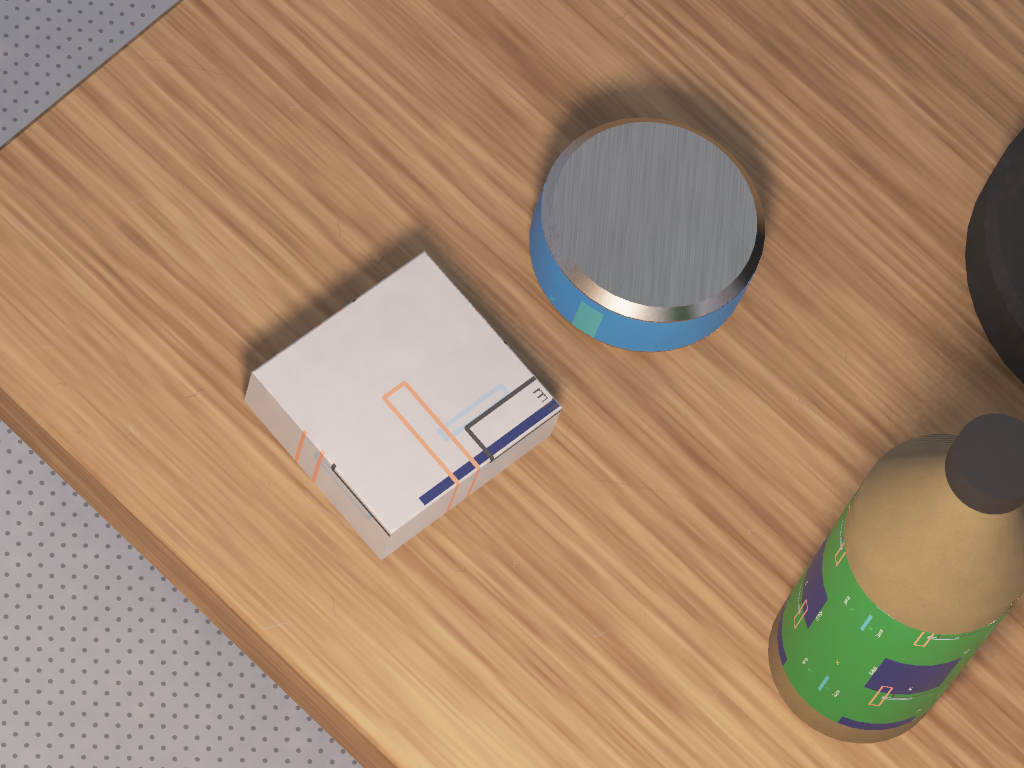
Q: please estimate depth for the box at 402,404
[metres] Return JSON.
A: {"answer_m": 1.39}
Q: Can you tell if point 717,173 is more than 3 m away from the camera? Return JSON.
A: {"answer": false}
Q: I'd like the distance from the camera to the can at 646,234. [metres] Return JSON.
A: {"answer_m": 1.42}
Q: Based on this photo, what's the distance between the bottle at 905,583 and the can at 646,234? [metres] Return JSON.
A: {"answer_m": 0.21}
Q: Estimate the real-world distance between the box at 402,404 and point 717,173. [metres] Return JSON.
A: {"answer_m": 0.15}
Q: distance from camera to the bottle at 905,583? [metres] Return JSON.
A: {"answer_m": 1.27}
